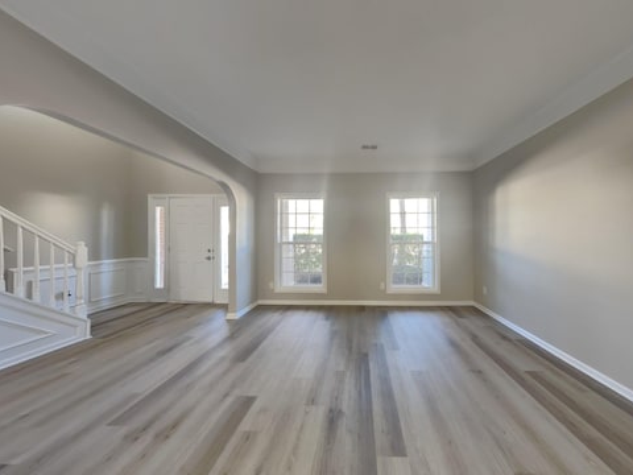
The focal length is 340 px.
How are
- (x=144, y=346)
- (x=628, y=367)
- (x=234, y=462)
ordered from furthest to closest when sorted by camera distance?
(x=144, y=346) → (x=628, y=367) → (x=234, y=462)

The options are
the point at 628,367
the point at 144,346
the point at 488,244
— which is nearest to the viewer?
the point at 628,367

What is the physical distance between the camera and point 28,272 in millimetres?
4992

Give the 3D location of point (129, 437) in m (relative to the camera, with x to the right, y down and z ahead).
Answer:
(-1.13, 1.23, 2.23)

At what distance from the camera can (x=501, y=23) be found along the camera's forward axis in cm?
202

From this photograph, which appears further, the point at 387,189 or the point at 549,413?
the point at 387,189

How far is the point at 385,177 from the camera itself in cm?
600

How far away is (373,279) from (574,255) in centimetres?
348

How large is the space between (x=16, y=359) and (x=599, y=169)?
569 centimetres

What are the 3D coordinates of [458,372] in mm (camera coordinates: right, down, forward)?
(1306, 1234, 2927)

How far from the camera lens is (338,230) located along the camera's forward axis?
6138mm

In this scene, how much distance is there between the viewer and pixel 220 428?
2.27 meters

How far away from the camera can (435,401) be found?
244cm

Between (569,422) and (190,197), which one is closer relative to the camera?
(569,422)

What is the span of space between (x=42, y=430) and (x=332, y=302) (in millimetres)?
4274

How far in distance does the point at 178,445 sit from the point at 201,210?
5073mm

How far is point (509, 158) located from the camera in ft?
14.0

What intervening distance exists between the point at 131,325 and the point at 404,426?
14.1 feet

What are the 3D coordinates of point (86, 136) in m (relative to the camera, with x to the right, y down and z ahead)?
(-3.74, -1.67, 6.08)

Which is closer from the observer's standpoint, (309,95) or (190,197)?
(309,95)

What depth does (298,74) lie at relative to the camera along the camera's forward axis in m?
2.85

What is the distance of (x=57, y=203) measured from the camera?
5543mm

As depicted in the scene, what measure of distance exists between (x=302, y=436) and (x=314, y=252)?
429cm
